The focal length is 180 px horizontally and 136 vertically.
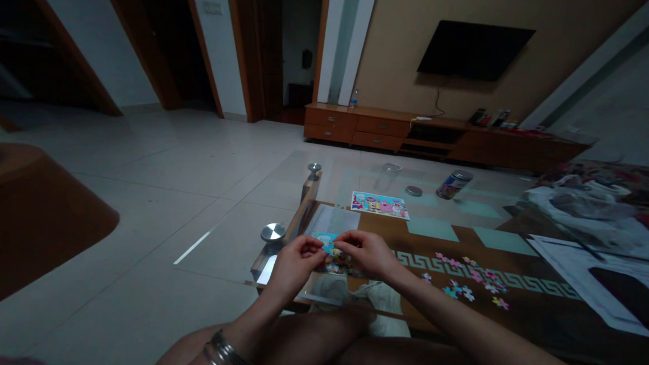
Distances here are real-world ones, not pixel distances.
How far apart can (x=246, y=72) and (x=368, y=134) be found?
60.78 inches

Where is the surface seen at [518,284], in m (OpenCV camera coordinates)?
(0.382, 0.265, 0.352)

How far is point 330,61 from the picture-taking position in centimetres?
152.2

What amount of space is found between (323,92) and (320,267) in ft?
6.32

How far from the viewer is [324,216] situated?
2.637 feet

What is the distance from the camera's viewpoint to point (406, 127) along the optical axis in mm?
1607

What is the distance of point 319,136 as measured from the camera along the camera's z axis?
165.3 centimetres

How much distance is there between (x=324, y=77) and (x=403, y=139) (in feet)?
3.53

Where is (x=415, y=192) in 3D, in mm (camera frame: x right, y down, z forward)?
(305, 45, 587)

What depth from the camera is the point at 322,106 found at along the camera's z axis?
1.71 metres

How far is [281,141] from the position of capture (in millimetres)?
1791

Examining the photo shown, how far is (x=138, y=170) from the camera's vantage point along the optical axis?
1.12m

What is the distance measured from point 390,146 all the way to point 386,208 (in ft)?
4.75

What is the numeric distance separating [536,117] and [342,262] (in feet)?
8.05

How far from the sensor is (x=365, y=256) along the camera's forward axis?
0.880ft

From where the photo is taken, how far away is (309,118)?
1.57 m

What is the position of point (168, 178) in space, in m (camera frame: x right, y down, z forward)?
(-0.937, -0.030, 1.082)

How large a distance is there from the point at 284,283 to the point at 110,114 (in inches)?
97.75
